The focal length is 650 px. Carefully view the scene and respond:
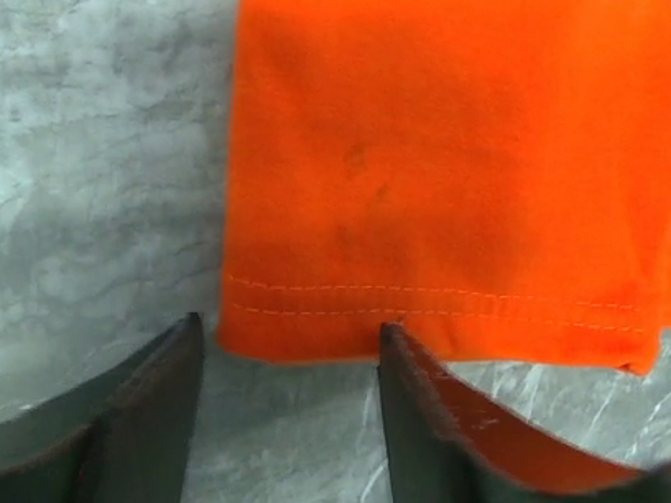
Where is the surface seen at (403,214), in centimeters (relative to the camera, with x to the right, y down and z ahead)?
(1.6, -0.9, 15.4)

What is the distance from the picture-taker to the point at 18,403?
0.142 meters

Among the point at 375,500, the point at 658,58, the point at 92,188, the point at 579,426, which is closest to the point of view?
the point at 92,188

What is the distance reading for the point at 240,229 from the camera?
5.64 inches

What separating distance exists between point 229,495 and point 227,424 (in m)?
0.023

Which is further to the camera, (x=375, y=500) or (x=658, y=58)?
(x=375, y=500)

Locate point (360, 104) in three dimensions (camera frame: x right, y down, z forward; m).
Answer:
(0.006, -0.033, 0.143)

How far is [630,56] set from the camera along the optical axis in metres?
0.165

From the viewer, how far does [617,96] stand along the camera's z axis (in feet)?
0.547

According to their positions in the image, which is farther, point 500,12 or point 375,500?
point 375,500

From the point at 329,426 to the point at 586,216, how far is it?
0.291ft

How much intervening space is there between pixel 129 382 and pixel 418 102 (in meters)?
0.088

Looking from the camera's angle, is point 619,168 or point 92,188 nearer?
point 92,188

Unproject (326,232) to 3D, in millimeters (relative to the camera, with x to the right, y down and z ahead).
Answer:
(-2, -4, 149)

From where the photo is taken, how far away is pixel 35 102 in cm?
12.3

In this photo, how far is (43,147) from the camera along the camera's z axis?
0.415 feet

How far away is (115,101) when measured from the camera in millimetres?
129

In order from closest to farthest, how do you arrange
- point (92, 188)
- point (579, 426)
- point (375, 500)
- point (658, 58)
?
1. point (92, 188)
2. point (658, 58)
3. point (375, 500)
4. point (579, 426)

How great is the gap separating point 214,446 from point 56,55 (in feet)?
0.329

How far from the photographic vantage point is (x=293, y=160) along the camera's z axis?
0.466 feet

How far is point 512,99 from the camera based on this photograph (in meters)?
0.155

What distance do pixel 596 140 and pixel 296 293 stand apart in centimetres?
8.7

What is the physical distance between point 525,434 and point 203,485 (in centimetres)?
10.9
